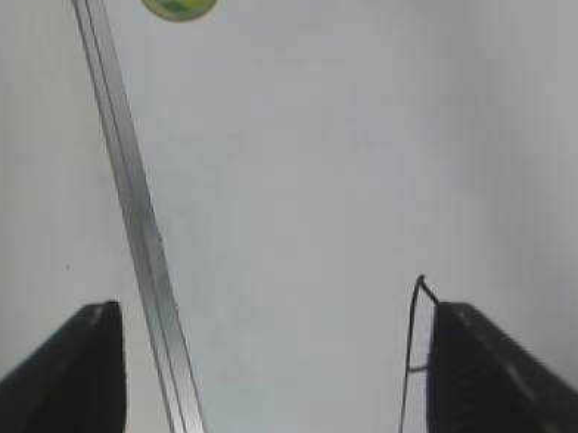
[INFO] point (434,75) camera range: 48.9 centimetres
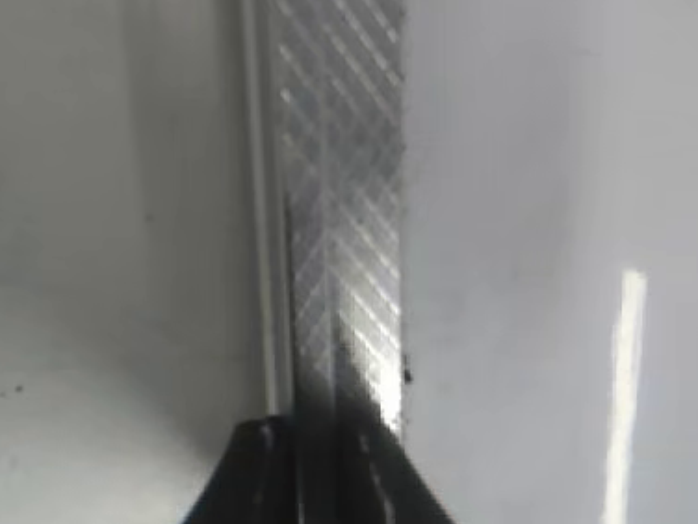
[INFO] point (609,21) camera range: 11.3 centimetres
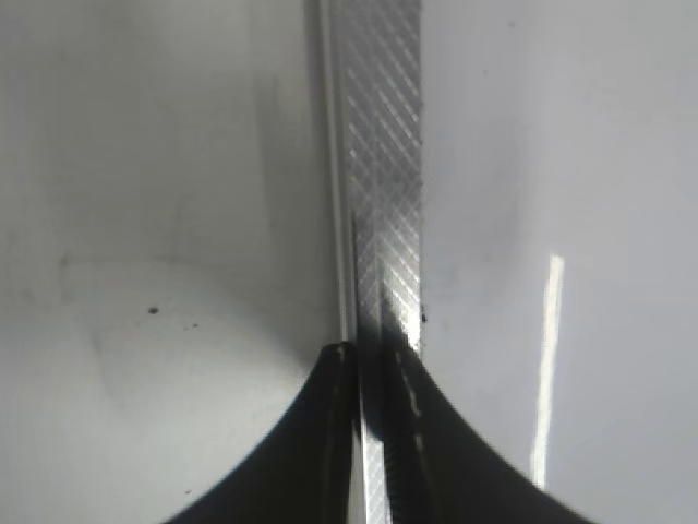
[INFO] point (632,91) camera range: 11.5 centimetres
